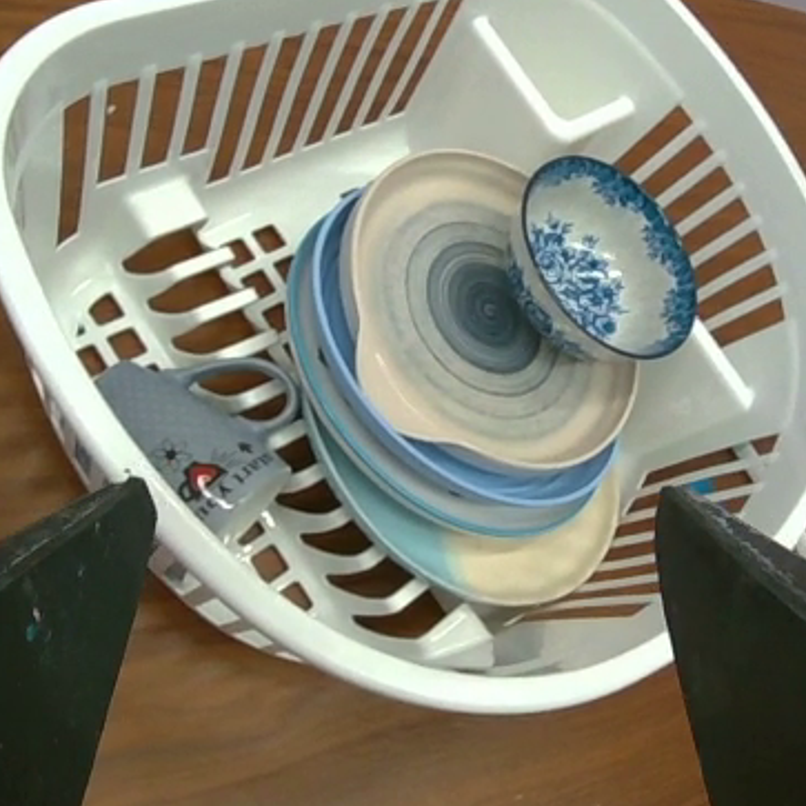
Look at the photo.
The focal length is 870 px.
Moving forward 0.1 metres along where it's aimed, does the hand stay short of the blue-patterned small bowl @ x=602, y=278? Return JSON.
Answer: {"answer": true}
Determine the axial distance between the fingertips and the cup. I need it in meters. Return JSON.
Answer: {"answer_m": 0.135}
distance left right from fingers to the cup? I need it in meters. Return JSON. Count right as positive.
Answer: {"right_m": -0.091}
